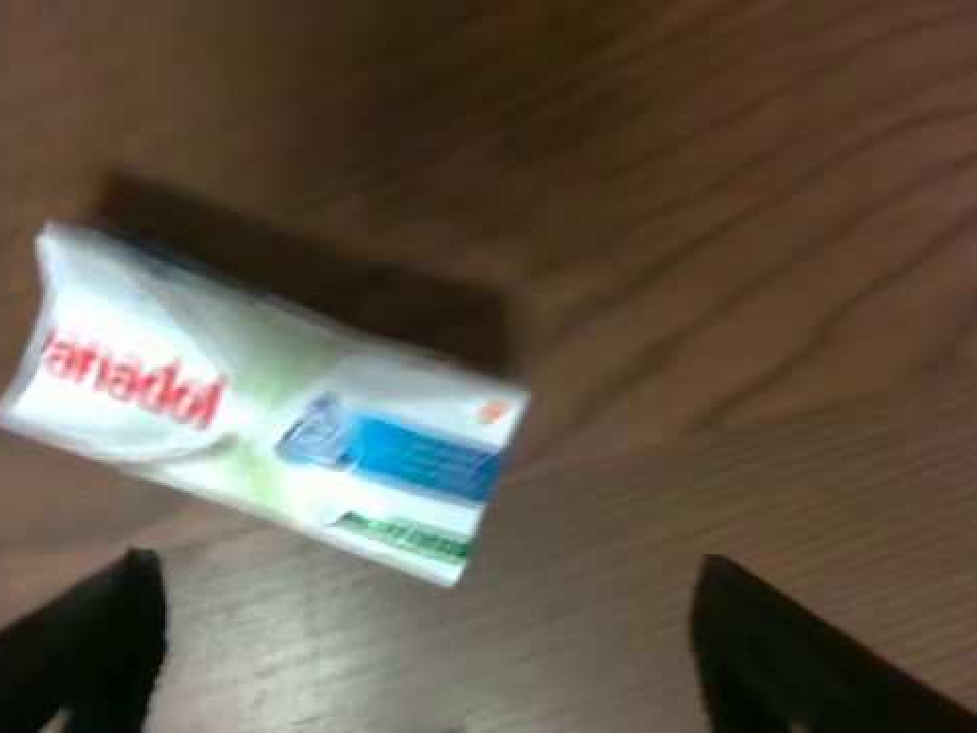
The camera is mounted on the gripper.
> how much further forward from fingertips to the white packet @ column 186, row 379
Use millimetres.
~61 millimetres
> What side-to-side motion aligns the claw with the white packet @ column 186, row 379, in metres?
left by 0.054 metres
